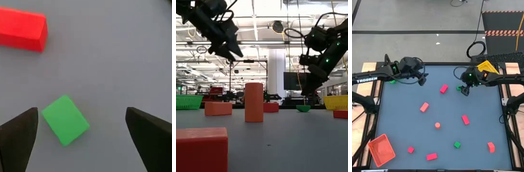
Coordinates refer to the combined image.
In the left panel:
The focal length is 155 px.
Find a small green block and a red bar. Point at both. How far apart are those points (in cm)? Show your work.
Small green block: at (66, 119), depth: about 14.5 cm
Red bar: at (14, 28), depth: about 15.8 cm
Offset across the image: about 10.4 cm
Depth offset = 15.8 - 14.5 = 1.3 cm
Total distance = sqrt(offset across the image^2 + depth offset^2) = sqrt(10.4^2 + 1.3^2) = 10.5 cm
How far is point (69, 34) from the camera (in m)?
0.195
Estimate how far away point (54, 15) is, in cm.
20.2
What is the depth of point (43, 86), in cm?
17.3
